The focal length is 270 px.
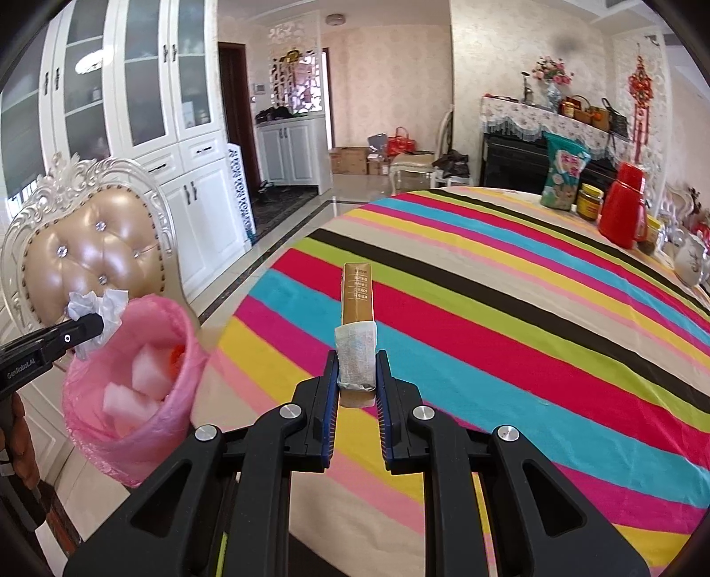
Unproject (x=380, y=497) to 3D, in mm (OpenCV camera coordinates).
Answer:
(18, 161, 172)

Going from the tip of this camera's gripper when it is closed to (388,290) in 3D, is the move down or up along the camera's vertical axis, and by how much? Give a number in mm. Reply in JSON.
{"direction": "up", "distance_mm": 41}

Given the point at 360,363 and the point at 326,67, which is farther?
the point at 326,67

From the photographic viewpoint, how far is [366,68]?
3.042m

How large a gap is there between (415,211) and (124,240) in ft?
2.380

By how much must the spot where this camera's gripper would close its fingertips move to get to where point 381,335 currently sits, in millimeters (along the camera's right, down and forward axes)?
(27, 12, 185)

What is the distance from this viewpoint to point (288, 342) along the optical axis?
0.310 metres

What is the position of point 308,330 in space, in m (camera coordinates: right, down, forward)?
(-0.059, 0.044, 0.325)

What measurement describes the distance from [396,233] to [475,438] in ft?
1.573

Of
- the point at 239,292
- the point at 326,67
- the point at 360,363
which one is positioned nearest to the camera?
the point at 360,363

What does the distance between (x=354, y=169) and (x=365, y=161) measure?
0.220m

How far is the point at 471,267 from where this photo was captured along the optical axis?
419 mm

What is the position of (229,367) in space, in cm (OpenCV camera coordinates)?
(-14.6, 8.4, 28.0)

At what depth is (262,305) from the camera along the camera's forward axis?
1.200 ft

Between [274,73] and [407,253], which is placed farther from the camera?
[274,73]

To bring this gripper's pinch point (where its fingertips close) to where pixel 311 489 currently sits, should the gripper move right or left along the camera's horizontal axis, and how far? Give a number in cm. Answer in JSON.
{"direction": "left", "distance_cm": 3.8}

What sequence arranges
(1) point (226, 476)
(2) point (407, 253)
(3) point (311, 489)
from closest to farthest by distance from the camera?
1. (1) point (226, 476)
2. (3) point (311, 489)
3. (2) point (407, 253)

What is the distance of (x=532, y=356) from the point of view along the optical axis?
0.271m

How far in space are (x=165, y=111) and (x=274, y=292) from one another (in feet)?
5.119

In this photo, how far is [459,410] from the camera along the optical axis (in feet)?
0.756

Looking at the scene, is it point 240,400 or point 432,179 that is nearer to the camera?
point 240,400

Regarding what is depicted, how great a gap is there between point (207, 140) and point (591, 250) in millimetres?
2019

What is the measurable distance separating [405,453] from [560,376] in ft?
0.944

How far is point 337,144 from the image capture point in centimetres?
397.0

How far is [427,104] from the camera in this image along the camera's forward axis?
3134 millimetres

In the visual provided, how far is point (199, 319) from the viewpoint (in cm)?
149.8

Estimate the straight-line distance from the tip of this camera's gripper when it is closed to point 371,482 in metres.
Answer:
0.128
